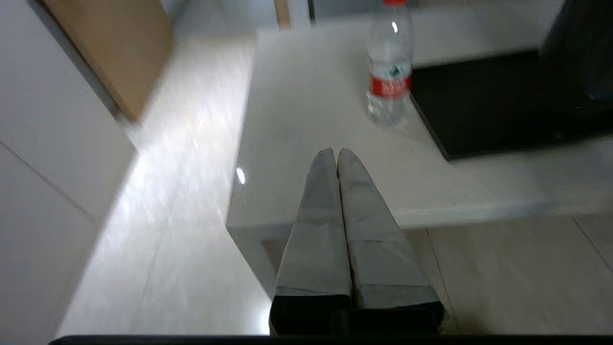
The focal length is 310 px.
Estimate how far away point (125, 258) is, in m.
1.473
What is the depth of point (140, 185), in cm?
178.2
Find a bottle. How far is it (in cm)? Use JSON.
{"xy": [390, 35], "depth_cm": 42.5}
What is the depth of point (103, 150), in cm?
165.7
